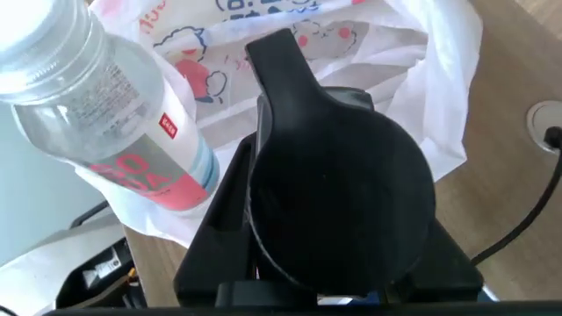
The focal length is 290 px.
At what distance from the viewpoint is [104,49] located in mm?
93

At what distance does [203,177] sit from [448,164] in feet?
0.523

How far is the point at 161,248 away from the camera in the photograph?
0.780 ft

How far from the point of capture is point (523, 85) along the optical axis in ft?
0.947

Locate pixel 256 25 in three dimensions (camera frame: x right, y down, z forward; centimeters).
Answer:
(-2.3, -12.9, 27.9)

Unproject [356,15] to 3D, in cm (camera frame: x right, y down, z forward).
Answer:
(7.4, -13.9, 28.1)

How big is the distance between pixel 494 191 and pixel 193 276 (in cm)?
27.4

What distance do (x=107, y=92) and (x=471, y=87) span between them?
32.3cm

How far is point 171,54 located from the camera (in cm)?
28.2

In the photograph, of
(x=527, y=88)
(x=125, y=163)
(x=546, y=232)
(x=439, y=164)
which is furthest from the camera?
(x=527, y=88)

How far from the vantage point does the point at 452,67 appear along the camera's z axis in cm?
19.0

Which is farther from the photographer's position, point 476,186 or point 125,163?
point 476,186

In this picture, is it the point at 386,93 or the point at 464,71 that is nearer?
the point at 464,71

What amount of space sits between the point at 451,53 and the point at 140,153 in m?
0.197

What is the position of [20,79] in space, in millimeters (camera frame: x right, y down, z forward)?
(-71, -21, 77)

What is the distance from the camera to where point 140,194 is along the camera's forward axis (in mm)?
161

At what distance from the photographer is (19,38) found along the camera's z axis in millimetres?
73

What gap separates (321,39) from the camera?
0.300 metres

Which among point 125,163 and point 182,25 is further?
point 182,25

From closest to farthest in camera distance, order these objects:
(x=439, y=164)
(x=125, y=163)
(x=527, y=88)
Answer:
(x=125, y=163) → (x=439, y=164) → (x=527, y=88)

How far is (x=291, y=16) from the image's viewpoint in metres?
0.276

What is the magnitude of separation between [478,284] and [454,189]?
211 mm

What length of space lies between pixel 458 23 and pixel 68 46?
8.97 inches
